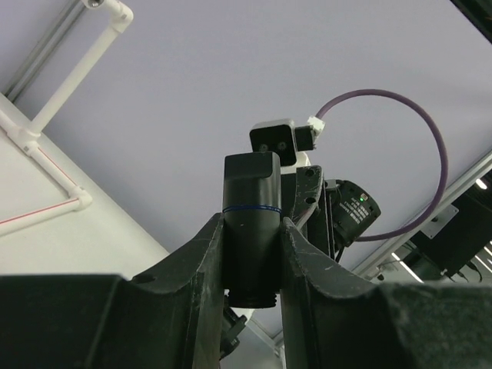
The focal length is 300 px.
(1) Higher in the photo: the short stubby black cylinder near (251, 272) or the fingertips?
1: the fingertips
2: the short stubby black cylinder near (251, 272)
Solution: 1: the fingertips
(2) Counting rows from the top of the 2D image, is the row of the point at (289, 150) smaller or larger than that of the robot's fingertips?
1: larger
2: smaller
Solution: 2: smaller
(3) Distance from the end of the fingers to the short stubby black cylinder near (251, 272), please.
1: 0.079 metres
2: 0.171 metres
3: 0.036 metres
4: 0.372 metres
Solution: 3: 0.036 metres
